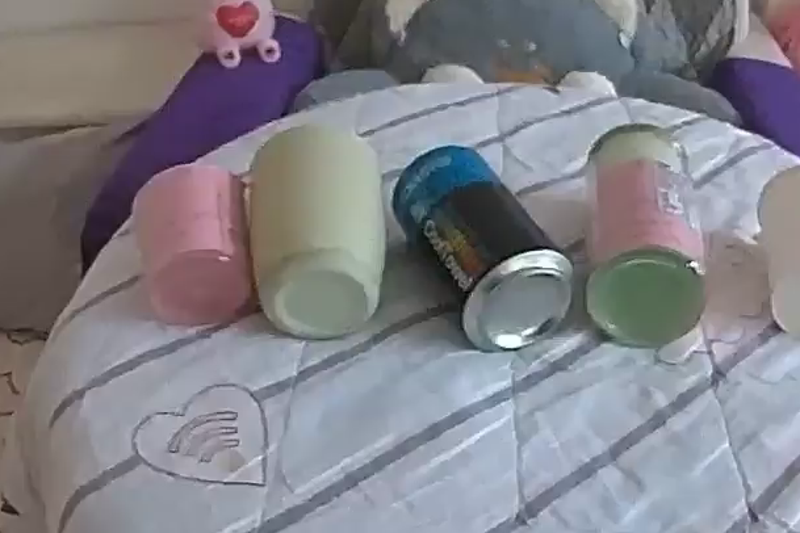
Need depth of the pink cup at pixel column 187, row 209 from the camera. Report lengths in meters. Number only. 0.428
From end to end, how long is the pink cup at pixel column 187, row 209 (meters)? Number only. 0.088
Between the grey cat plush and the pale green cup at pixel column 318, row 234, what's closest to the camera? pale green cup
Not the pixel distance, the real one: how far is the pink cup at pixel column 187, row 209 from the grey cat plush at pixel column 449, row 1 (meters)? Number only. 0.783
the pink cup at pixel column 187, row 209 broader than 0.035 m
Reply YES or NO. YES
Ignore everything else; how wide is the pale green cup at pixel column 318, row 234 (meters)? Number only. 0.069
